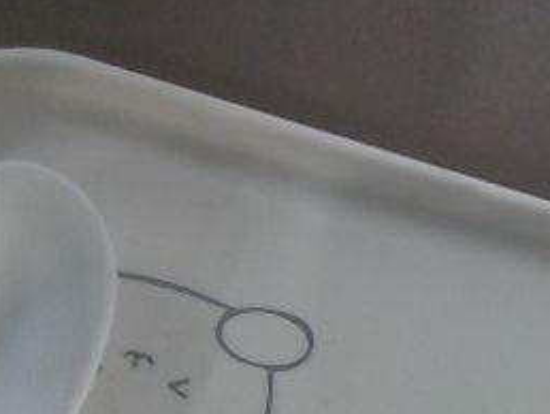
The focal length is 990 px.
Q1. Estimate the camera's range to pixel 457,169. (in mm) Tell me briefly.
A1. Maybe 206 mm.

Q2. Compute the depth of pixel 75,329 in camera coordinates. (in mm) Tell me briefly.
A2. Its depth is about 187 mm.

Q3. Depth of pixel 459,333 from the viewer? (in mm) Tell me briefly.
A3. Depth: 203 mm.

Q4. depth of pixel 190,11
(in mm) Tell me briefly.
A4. Approximately 207 mm.

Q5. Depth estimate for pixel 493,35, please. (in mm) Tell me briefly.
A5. The camera is 208 mm from pixel 493,35.

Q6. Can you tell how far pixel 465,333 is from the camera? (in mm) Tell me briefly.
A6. It's 203 mm away.

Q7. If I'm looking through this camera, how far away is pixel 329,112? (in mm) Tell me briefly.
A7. It's roughly 206 mm from the lens.

